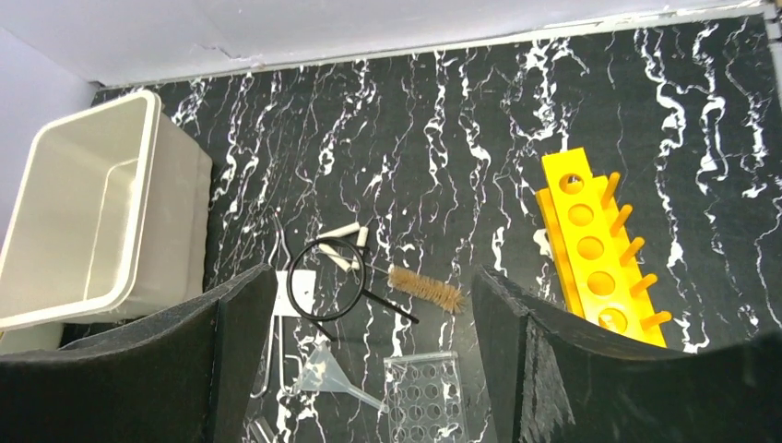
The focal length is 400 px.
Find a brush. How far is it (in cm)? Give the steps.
Position in the image: (408, 281)
Edge pixels: (374, 265), (462, 304)
Size in pixels = sqrt((462 - 374)**2 + (304 - 265)**2) = 96 px
True size ~ 12.0 cm
Distance = focal length * true size / size in pixels = 400 * 12.0 / 96 = 50.0 cm
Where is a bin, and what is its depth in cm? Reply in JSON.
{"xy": [101, 256], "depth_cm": 57.7}
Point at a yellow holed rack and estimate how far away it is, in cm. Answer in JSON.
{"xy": [604, 283], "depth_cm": 33.9}
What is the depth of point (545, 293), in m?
0.431
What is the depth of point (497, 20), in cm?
56.3
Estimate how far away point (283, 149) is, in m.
0.611
